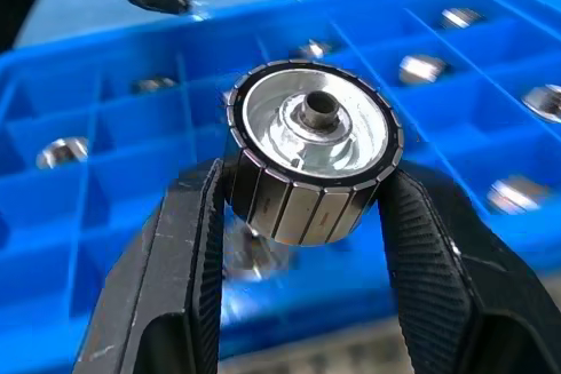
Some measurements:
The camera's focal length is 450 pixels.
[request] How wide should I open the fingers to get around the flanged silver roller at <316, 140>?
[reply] Approx. 3.5 centimeters.
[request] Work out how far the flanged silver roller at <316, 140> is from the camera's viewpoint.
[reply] Approx. 8.8 centimeters.
